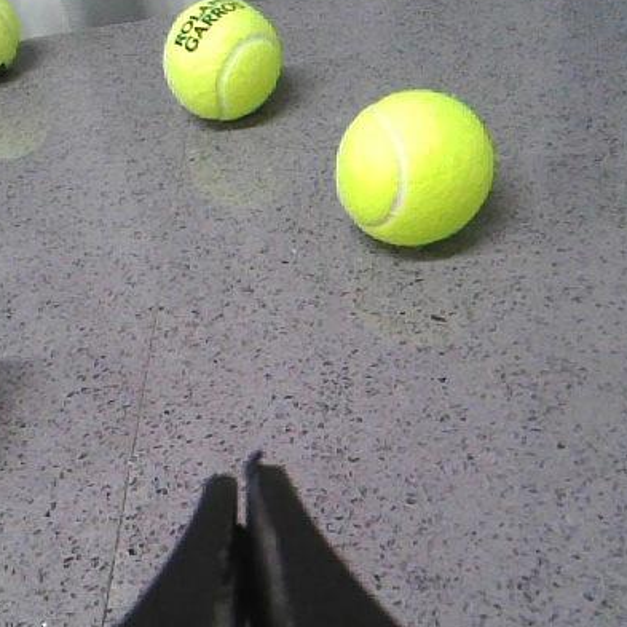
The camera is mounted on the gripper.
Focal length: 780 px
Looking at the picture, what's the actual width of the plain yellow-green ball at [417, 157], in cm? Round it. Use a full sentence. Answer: To grasp the plain yellow-green ball at [417, 157], the gripper must open about 7 cm.
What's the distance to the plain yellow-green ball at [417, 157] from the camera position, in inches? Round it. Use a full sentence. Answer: Looking through the camera, the plain yellow-green ball at [417, 157] is about 13 in away.
